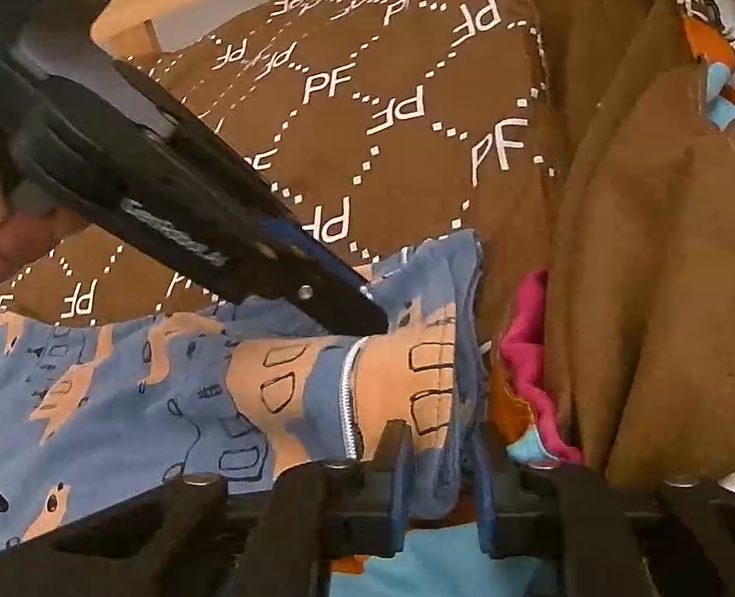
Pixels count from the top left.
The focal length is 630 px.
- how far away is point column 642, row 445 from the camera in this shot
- approx. 11.3 cm
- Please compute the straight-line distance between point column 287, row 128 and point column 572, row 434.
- approx. 29.0 cm
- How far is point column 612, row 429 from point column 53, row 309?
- approx. 40.4 cm
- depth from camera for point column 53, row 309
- approx. 41.5 cm
